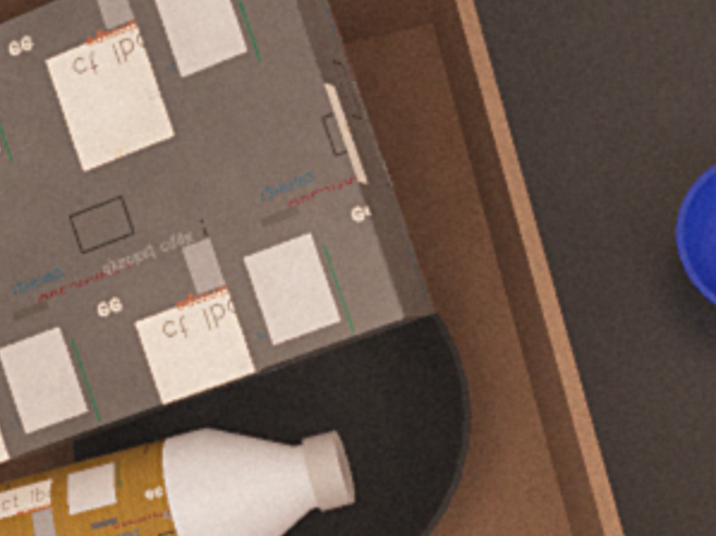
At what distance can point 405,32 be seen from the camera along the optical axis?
95.5cm

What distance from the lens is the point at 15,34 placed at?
77.5 cm

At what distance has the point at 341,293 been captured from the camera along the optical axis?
0.74 m

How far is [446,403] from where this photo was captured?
85.0 centimetres

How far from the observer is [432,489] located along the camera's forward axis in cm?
84.0

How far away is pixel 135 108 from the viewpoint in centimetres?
76.3

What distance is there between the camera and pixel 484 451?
0.87m

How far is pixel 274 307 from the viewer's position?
29.53 inches
